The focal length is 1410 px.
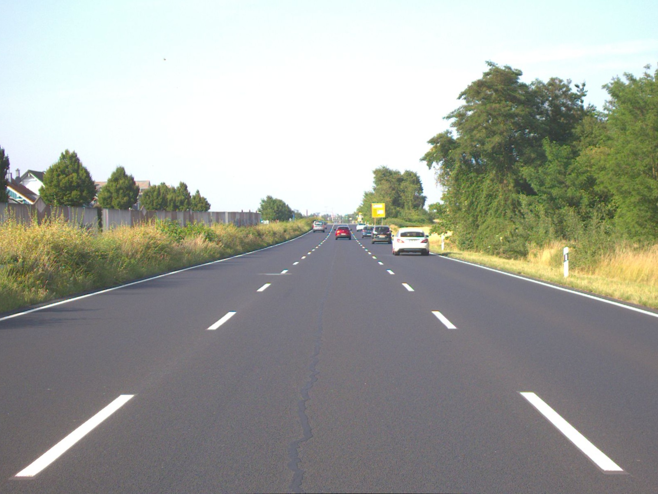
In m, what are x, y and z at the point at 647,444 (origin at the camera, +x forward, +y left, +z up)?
(9.81, -2.22, -1.37)

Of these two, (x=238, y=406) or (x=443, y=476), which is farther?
(x=238, y=406)

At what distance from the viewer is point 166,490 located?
8.09 meters

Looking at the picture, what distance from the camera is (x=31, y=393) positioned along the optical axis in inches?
503

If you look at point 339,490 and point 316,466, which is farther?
point 316,466

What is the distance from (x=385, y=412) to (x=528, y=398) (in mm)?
1550

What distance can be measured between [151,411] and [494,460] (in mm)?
3415

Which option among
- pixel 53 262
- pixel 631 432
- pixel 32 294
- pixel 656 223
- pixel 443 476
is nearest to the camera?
pixel 443 476

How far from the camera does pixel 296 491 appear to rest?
7982 millimetres

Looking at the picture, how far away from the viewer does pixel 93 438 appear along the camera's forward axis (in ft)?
32.8

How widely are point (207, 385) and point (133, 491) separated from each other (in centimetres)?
514

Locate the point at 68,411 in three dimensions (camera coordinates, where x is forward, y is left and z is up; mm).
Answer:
(11536, 2125, -1333)

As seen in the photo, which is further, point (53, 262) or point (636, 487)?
point (53, 262)

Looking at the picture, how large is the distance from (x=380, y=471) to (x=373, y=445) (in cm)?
95

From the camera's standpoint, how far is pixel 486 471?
872 cm

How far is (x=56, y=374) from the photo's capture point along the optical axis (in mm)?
14457

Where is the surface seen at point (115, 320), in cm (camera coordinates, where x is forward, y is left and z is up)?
(2210, 334, -115)

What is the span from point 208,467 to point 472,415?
125 inches

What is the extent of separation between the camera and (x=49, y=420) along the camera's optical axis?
11.0 meters

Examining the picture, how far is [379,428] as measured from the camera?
34.5 feet

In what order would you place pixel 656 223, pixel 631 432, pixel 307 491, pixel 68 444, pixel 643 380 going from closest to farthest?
pixel 307 491
pixel 68 444
pixel 631 432
pixel 643 380
pixel 656 223

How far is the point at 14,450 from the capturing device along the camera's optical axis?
955cm

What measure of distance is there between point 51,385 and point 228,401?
2.21 meters
